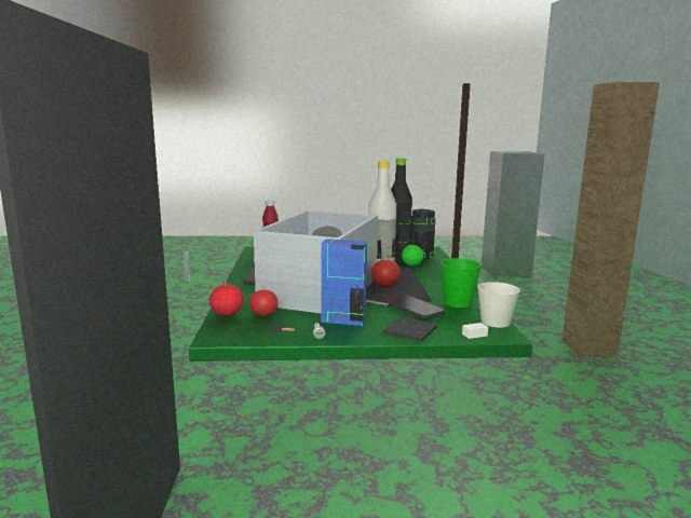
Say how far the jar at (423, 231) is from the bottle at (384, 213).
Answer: 0.22 meters
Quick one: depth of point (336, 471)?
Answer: 1.97 meters
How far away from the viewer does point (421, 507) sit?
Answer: 1.79 meters
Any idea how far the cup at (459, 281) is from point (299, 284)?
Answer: 0.35 meters
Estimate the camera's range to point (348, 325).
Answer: 1.10 meters
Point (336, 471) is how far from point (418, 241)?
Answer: 0.94 meters
